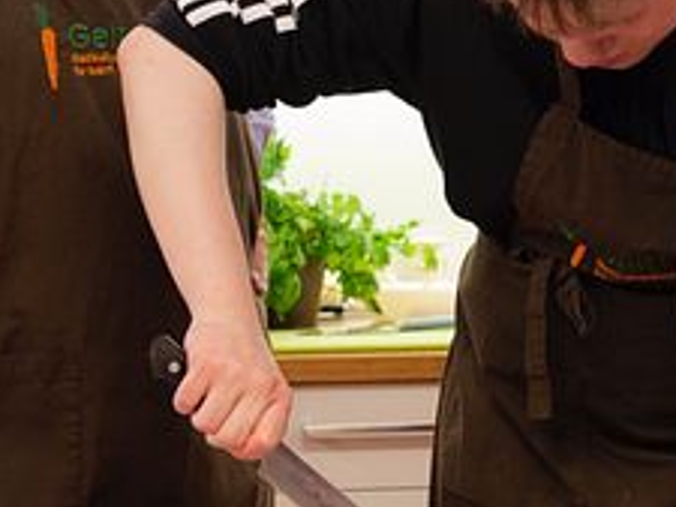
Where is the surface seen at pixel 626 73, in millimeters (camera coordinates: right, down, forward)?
(240, -150, 1915)

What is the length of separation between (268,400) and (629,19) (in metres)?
0.39

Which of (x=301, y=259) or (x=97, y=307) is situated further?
(x=301, y=259)

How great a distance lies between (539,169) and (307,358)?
122 centimetres

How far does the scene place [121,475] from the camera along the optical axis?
6.83 feet

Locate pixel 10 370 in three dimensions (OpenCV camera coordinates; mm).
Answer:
(-286, 102, 2064)

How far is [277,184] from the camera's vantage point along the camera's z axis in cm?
355

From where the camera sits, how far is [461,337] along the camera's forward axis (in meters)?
2.15

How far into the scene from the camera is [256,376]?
1.76 m

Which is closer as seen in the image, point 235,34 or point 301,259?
point 235,34

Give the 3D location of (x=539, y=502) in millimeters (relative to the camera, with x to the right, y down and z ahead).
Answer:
(175, 216, 2017)

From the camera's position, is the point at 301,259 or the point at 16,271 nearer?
the point at 16,271

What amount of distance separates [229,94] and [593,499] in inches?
18.3

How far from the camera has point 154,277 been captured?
2.11 metres

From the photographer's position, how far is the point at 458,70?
1.95 m

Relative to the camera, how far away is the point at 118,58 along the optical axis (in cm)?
203

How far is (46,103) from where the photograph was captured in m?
2.06

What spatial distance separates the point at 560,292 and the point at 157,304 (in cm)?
38

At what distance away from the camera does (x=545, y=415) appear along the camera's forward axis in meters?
2.00

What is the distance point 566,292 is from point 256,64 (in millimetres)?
325

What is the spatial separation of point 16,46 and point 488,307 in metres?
0.48
